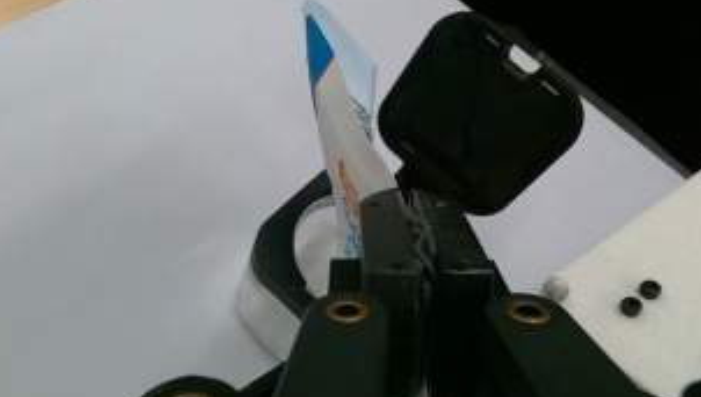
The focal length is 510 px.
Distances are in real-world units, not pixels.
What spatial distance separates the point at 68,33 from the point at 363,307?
0.34 meters

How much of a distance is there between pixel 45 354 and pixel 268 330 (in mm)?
105

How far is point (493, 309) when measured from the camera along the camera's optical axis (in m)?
0.07

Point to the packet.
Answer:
(340, 119)

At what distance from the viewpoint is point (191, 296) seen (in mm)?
269

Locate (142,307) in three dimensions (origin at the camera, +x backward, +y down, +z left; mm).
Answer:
(-258, 56, 107)

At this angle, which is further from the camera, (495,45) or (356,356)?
(495,45)

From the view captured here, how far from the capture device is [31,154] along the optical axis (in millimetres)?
281

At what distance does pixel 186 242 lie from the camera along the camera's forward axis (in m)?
0.28

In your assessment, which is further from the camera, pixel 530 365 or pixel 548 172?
pixel 548 172

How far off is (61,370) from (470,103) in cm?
22.3

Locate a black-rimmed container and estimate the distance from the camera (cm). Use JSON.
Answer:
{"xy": [284, 258], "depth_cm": 20.7}

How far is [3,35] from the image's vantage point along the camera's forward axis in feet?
1.03

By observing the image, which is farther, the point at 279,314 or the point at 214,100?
the point at 214,100

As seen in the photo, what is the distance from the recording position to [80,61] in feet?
1.05

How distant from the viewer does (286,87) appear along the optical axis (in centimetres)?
36.2

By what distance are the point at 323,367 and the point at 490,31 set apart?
6.76 inches

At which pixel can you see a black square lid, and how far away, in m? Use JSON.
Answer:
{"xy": [477, 114], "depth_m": 0.214}

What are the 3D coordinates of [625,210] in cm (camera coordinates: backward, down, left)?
(-40.7, 1.0, -22.4)

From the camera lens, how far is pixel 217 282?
276 mm
